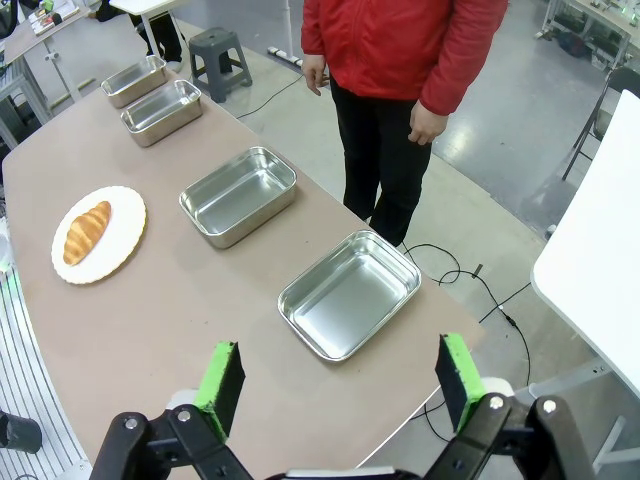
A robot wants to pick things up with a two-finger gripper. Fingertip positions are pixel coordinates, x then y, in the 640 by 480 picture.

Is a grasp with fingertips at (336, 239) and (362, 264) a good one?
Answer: Yes

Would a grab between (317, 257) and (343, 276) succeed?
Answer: Yes

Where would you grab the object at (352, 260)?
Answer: [[318, 253], [344, 279]]

